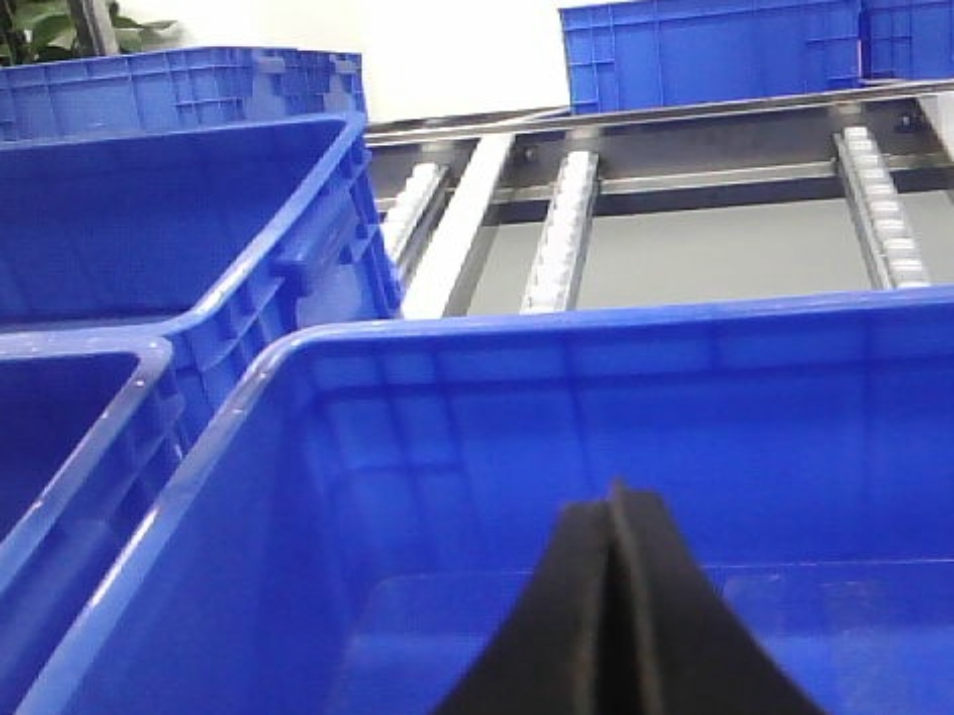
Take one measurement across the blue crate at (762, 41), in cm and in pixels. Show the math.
Real size ≈ 42.0 cm
Opposite edges: (568, 63), (855, 32)
Size in pixels = sqrt((855 - 568)^2 + (63 - 32)^2) = 289 px
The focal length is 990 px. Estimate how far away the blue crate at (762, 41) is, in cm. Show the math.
Distance = focal length * real size / size in pixels = 990 * 42.0 / 289 = 143.9 cm
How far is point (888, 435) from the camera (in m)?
0.483
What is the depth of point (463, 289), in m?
0.877
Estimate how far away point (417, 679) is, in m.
0.498
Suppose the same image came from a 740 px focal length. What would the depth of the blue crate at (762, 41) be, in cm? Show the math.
Distance = focal length * real size / size in pixels = 740 * 42.0 / 289 = 107.5 cm
